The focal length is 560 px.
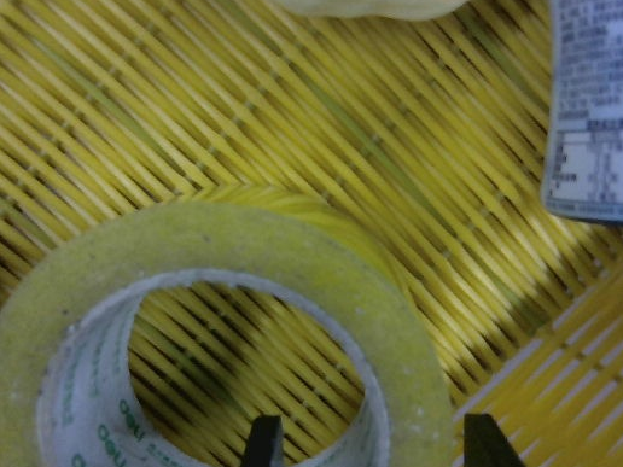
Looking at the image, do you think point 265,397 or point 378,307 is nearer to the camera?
point 378,307

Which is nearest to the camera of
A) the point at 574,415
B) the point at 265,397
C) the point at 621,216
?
the point at 621,216

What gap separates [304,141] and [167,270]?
0.207ft

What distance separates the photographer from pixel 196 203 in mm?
121

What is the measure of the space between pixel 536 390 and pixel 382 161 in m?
0.082

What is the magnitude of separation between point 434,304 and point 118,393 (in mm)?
98

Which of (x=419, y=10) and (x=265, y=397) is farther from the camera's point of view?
(x=265, y=397)

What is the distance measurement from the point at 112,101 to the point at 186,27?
30mm

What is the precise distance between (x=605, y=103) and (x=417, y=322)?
6.3 centimetres

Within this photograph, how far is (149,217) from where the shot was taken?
12.1cm

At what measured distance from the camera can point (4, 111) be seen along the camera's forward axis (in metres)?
0.166

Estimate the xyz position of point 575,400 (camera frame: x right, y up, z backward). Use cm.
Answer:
(7.4, -4.7, -15.4)

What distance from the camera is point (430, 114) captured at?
162 mm

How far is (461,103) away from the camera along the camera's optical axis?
0.160 metres

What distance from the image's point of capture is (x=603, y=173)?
121 mm

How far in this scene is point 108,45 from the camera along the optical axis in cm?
16.3

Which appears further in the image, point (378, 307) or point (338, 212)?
point (338, 212)

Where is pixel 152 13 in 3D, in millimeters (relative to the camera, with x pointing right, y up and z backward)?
(-45, 62, -160)

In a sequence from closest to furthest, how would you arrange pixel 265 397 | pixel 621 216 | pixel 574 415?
1. pixel 621 216
2. pixel 574 415
3. pixel 265 397

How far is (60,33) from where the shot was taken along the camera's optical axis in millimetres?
162

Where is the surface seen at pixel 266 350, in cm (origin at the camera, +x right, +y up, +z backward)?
(-1.4, -3.7, -17.8)

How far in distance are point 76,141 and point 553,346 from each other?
0.155 metres

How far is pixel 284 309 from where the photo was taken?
174mm
